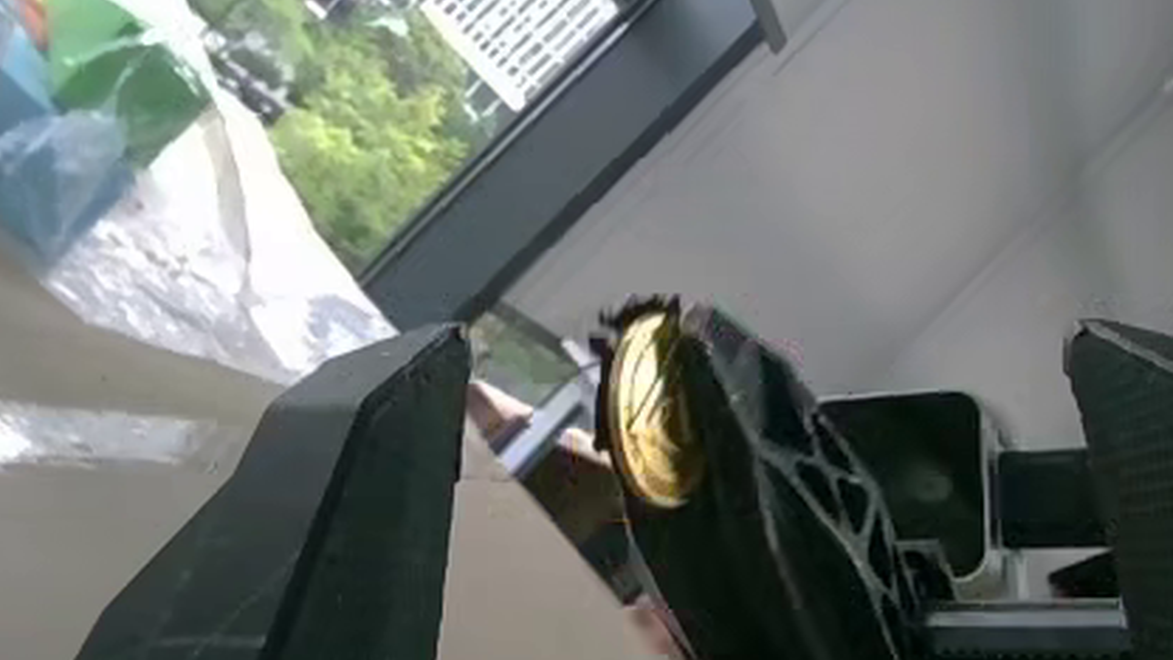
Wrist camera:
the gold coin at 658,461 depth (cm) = 12.9
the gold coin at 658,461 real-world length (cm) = 2.3
